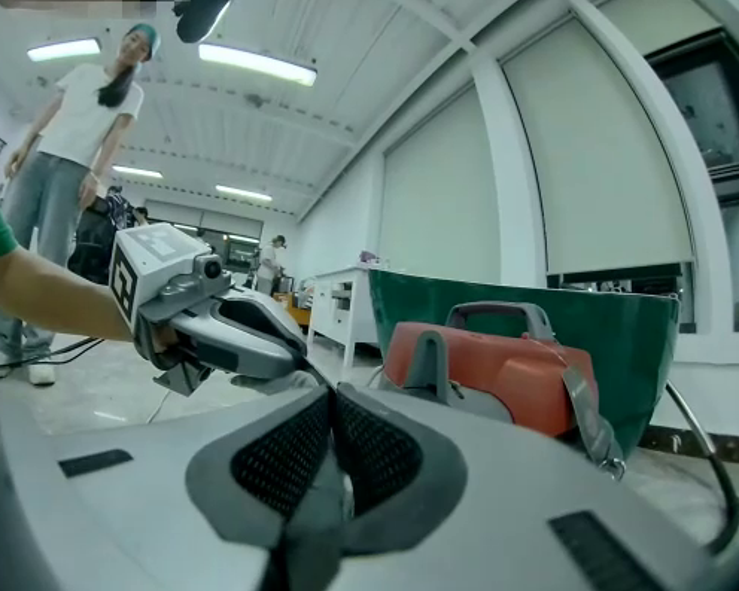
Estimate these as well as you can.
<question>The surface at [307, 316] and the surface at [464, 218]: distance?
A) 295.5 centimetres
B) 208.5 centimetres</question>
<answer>B</answer>
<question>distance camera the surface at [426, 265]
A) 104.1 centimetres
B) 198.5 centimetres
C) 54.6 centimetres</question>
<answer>B</answer>
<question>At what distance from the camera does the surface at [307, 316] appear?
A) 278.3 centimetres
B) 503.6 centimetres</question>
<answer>A</answer>
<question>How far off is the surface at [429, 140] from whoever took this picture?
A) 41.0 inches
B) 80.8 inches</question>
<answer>B</answer>
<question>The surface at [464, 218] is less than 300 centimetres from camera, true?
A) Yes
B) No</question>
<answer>A</answer>
